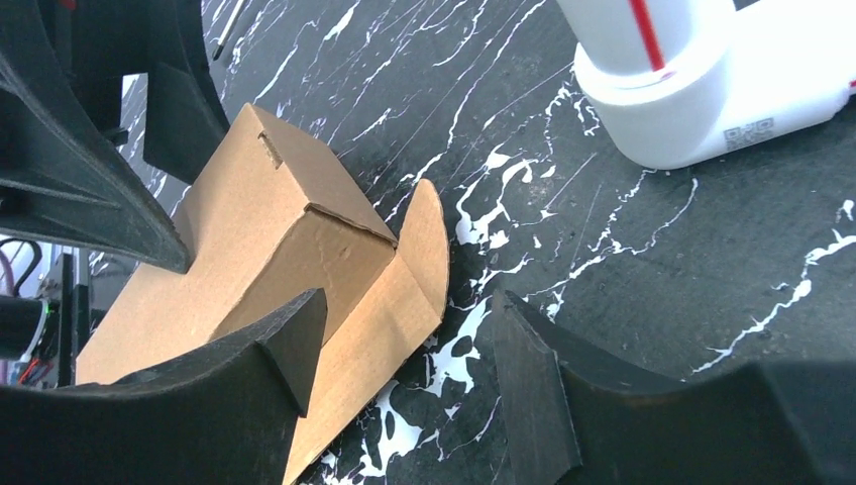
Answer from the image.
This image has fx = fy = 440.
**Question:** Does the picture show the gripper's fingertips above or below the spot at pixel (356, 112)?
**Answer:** below

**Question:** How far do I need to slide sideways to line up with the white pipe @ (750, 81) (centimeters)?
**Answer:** right 8.3 cm

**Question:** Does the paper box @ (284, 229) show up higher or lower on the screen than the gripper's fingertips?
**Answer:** higher

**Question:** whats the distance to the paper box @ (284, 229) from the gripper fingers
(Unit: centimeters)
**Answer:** 5.1 cm

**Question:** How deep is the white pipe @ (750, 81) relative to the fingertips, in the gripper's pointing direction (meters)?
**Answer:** 0.011 m

